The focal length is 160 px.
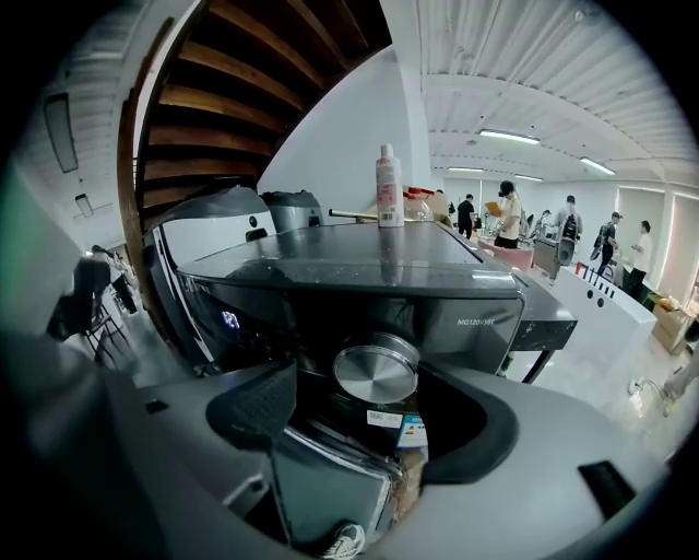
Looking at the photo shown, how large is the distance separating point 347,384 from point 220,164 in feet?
6.290

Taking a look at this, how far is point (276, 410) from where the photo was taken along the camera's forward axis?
0.066m

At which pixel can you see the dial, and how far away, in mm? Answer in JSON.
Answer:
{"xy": [375, 372], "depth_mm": 104}

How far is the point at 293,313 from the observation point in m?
0.131

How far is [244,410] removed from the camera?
4.8 cm

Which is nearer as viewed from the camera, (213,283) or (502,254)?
(213,283)

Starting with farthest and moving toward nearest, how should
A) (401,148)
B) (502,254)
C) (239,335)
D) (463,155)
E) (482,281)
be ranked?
(463,155)
(502,254)
(401,148)
(239,335)
(482,281)

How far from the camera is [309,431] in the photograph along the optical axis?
0.173 m

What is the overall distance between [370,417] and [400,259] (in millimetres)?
176

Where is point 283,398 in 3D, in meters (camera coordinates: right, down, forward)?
(-0.036, 0.061, 0.073)

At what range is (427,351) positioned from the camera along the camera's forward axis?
4.27 inches

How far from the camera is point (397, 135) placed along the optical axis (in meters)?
1.106

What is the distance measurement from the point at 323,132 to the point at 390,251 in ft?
5.628

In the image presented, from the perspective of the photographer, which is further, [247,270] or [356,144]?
[356,144]

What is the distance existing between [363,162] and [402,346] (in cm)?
161.3

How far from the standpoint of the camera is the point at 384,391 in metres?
0.109

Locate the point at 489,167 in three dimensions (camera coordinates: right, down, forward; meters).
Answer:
(3.744, -3.102, 3.144)

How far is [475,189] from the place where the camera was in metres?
4.015
